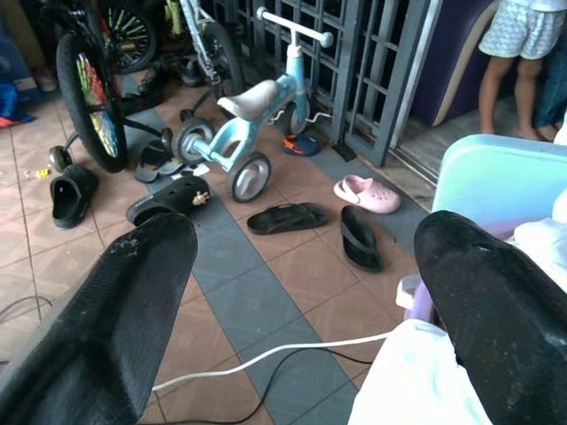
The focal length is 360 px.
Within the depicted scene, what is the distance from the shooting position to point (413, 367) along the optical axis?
237 mm

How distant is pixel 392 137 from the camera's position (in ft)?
4.205

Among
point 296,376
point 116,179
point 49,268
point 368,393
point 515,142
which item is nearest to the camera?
point 368,393

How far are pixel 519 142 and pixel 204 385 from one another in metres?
0.787

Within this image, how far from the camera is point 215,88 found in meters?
1.365

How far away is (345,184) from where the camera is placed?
1.154m

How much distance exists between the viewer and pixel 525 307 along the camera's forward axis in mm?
61

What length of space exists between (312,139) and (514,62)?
0.768 m

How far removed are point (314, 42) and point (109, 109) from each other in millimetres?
729

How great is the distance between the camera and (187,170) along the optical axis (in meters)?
1.260

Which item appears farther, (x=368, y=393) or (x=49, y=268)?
(x=49, y=268)

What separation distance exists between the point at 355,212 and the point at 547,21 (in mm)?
841

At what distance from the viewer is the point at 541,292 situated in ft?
0.199

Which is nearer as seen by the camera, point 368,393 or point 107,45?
point 368,393

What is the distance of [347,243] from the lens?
1043mm

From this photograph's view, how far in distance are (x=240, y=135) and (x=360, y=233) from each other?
498 millimetres

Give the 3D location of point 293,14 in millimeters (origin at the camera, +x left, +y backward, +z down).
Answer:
(-30, -1290, -723)

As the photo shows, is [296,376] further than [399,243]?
No

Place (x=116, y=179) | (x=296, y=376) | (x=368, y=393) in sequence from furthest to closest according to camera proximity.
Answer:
(x=116, y=179)
(x=296, y=376)
(x=368, y=393)

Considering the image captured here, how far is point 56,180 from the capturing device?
1.107 metres

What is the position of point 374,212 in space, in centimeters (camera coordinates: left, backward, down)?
(-28.5, -114.3, 0.2)

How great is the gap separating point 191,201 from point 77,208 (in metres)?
0.355

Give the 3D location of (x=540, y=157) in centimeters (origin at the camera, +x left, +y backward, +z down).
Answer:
(-24.9, -34.3, -5.4)
